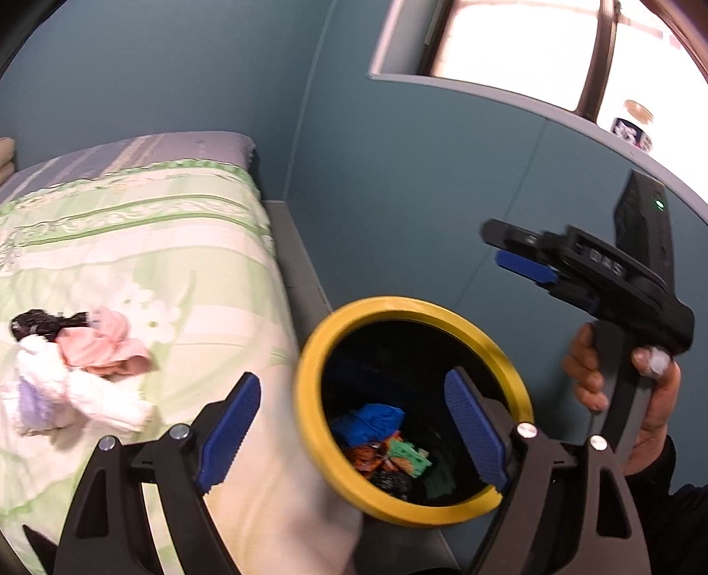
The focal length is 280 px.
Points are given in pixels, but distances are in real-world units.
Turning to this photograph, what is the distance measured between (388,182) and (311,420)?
652 millimetres

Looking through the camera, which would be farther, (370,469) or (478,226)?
(478,226)

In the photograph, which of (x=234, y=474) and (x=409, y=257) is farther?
(x=409, y=257)

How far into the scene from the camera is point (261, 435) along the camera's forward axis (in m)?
0.21

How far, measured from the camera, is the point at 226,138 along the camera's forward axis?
115.6 centimetres

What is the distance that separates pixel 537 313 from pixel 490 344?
0.11 meters

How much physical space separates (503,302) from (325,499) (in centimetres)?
39.8

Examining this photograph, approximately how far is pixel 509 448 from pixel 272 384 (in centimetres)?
23.7

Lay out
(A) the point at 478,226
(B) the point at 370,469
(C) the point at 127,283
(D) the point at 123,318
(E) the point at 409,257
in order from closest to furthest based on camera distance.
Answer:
(D) the point at 123,318, (C) the point at 127,283, (B) the point at 370,469, (A) the point at 478,226, (E) the point at 409,257

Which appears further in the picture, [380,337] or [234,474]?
[380,337]

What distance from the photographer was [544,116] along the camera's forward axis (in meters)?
0.30

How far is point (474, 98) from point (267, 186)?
4.977 feet

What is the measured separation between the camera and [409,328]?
1.196ft

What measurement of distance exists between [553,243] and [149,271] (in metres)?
0.44

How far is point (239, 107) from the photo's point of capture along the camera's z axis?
1268 mm

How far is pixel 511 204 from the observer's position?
1.295 ft

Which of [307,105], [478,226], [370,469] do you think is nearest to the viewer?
[370,469]

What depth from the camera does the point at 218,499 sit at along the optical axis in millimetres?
152

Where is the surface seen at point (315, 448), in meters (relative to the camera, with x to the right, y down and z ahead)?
(-0.030, 0.123, 0.187)

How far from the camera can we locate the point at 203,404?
0.20 metres

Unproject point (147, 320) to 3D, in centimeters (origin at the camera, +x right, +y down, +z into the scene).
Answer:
(-23.3, 3.4, 25.1)

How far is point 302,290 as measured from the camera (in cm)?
116.4

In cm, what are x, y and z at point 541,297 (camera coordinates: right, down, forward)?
(28.6, 1.2, 35.7)
